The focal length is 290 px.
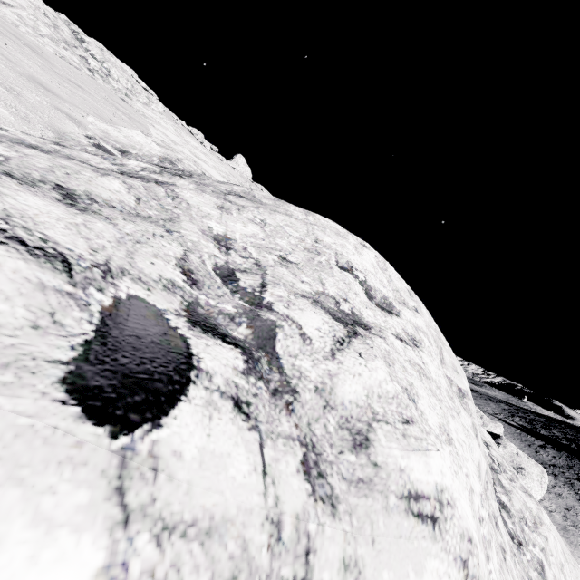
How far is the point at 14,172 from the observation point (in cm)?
224

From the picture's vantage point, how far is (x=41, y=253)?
5.53 feet

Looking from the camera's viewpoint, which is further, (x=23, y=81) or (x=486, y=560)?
(x=23, y=81)

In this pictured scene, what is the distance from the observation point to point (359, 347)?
125 inches

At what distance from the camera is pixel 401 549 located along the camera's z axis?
6.56ft

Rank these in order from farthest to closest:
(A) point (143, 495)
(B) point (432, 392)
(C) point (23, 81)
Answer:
(C) point (23, 81)
(B) point (432, 392)
(A) point (143, 495)

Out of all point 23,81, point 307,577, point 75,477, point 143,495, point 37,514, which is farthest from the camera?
point 23,81

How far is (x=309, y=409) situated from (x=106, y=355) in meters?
1.52

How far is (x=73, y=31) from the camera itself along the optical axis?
13.5m

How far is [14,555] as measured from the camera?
0.88 m

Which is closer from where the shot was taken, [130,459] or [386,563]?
[130,459]

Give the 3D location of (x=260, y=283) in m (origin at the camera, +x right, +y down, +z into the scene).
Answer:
(-0.33, -0.08, 3.23)

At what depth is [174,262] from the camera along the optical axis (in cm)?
269

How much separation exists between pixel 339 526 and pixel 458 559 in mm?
1220

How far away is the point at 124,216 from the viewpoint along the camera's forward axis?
2.77 m

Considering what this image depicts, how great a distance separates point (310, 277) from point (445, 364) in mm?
3230

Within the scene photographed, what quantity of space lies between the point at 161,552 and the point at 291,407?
4.01 ft

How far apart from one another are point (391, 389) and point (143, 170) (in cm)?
410

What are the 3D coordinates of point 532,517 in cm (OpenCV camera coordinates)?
(521, 487, 623)

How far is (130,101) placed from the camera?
41.7 feet

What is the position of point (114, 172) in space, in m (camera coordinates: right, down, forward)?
(-2.09, -1.40, 3.46)

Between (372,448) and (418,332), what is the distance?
9.16 feet

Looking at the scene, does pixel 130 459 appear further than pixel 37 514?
Yes
